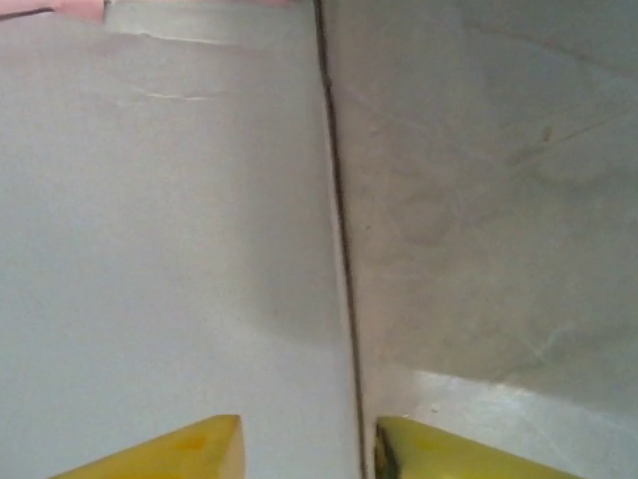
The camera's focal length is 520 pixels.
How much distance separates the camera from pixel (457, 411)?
10.4cm
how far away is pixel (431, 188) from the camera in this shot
9.0cm
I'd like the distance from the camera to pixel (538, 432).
10.0cm
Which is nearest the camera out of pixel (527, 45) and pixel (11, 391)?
pixel (527, 45)
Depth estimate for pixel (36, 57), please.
10.1cm
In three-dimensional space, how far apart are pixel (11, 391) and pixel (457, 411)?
12.5cm
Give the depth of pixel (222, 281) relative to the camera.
11.0cm
